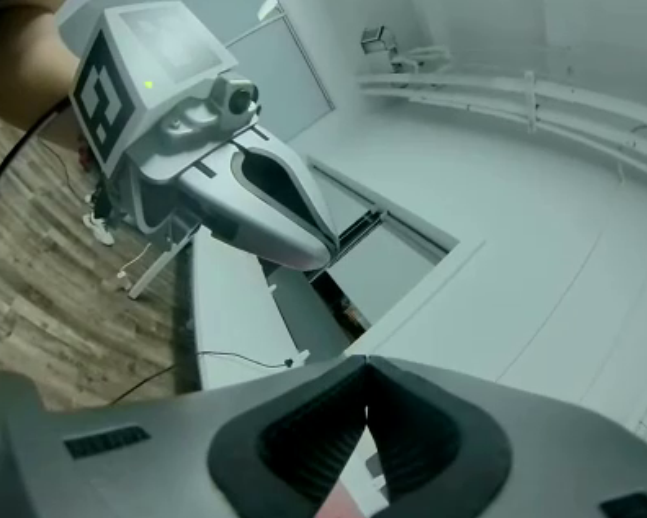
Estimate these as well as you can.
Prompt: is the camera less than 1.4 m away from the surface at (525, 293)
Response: Yes

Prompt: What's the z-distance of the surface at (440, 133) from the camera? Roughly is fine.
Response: 1.7 m

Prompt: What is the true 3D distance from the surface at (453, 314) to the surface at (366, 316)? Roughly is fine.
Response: 0.5 m

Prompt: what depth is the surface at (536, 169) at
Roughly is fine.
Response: 1.1 m

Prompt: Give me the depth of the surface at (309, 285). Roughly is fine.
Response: 1.4 m

